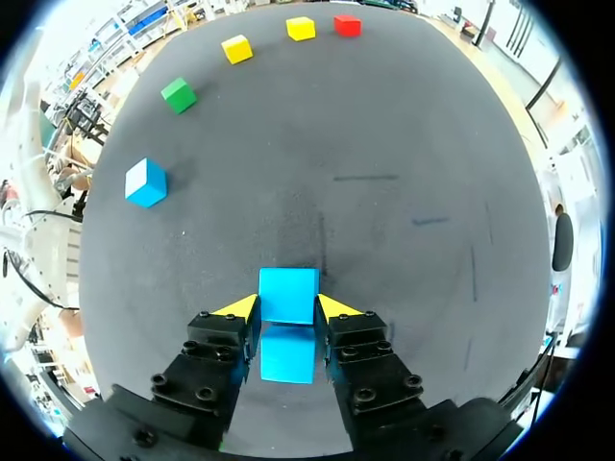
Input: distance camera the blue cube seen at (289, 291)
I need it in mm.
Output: Estimated at 100 mm.
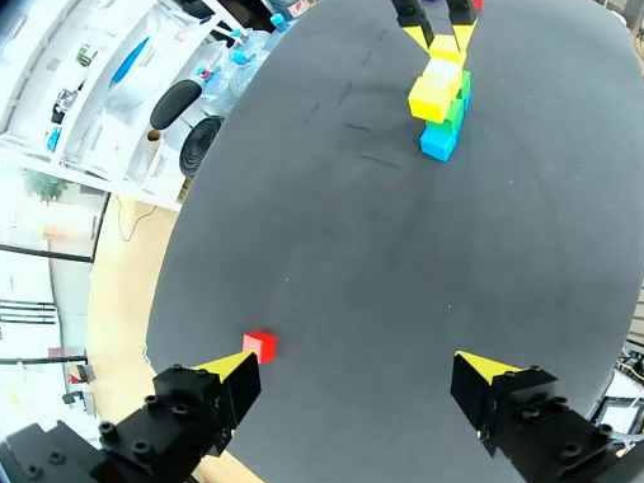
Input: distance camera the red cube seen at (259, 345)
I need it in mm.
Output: Estimated at 291 mm.
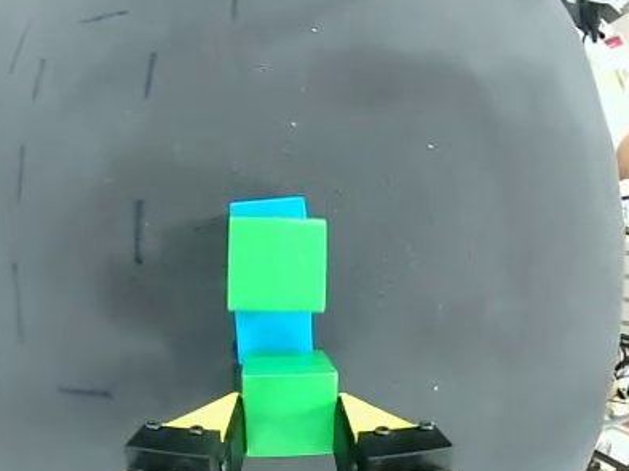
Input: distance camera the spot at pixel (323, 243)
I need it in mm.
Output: Estimated at 104 mm.
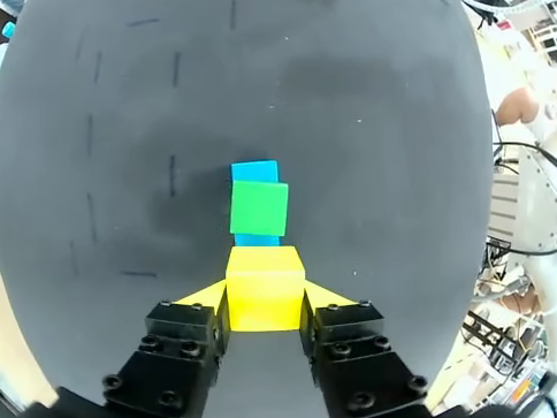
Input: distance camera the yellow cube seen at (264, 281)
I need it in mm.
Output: Estimated at 99 mm.
